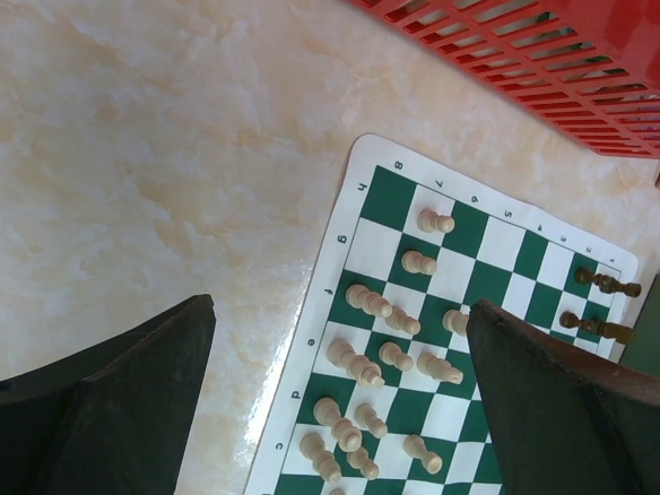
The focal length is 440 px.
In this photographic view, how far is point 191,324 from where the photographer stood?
129mm

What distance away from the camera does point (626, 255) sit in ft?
1.400

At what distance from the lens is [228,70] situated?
0.843ft

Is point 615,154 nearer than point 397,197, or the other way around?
point 397,197

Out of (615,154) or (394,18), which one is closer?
(394,18)

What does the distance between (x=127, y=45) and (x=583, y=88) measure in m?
0.270

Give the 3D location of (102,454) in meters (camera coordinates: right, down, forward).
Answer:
(-0.043, 0.039, 0.082)

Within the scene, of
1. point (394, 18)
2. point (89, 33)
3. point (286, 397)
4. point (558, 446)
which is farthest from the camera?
point (286, 397)

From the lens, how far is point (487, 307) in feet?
0.436

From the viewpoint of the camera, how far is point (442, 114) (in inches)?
12.60

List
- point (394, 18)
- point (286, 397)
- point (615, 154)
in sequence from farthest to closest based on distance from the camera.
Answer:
point (615, 154), point (286, 397), point (394, 18)

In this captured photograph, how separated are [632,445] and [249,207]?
0.234 meters

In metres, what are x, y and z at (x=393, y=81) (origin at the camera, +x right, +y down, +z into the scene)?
(0.044, -0.113, 0.301)

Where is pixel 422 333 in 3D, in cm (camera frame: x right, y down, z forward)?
(7.0, 6.6, 33.6)

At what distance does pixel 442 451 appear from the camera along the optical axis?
1.176ft

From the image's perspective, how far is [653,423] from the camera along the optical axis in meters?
0.059

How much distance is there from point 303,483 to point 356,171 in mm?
222

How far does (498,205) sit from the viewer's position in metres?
0.351

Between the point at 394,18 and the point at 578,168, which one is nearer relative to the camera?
the point at 394,18

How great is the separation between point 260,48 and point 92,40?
89mm

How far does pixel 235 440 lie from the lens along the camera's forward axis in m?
0.286

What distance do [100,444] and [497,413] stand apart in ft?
0.318

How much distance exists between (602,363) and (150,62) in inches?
9.78
